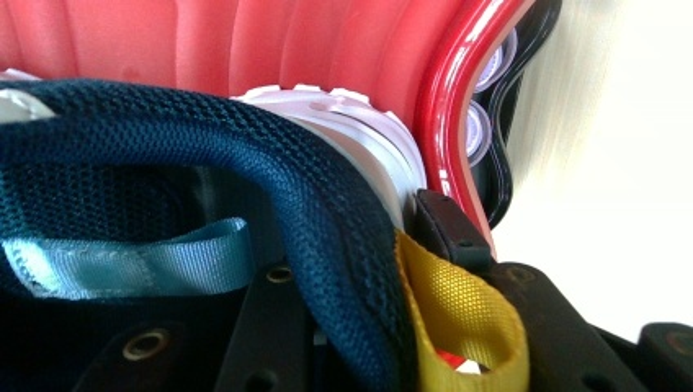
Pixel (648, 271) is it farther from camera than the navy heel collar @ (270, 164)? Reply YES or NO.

YES

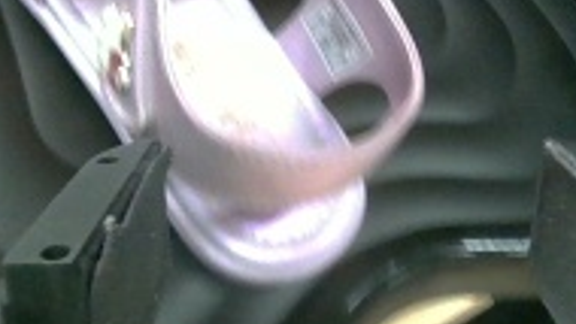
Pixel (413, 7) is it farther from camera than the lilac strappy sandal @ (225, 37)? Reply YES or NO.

YES

